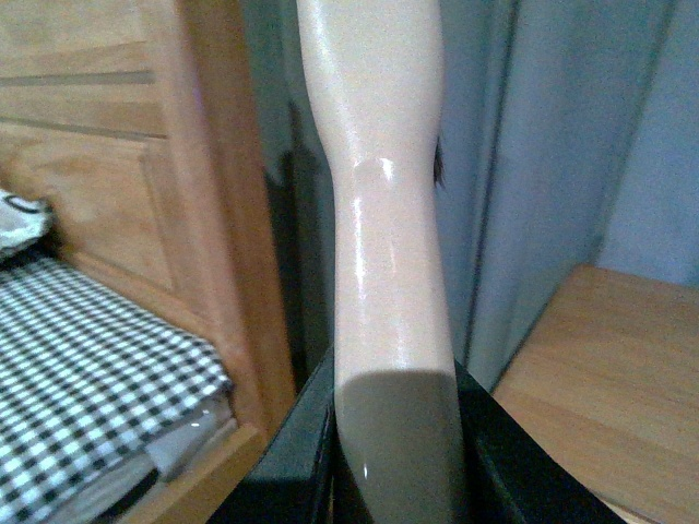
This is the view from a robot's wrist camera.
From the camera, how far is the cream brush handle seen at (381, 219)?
About 88 mm
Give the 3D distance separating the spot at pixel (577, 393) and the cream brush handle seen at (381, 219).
About 516 mm
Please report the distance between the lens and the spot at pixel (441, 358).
About 78 mm
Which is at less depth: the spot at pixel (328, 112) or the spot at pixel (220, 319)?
The spot at pixel (328, 112)
